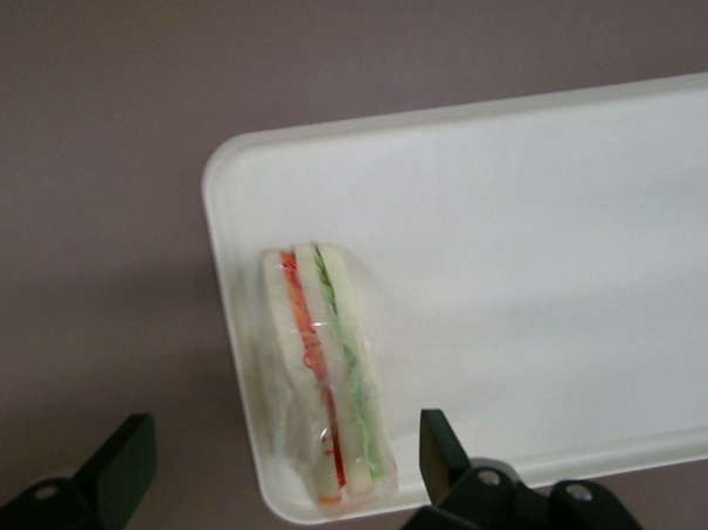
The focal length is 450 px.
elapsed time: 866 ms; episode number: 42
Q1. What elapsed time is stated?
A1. 866 ms

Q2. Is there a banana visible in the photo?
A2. No, there is no banana visible in the photo.

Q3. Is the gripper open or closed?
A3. It is open.

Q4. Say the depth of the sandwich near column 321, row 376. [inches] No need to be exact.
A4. 10

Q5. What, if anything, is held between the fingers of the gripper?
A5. The gripper is not holding anything.

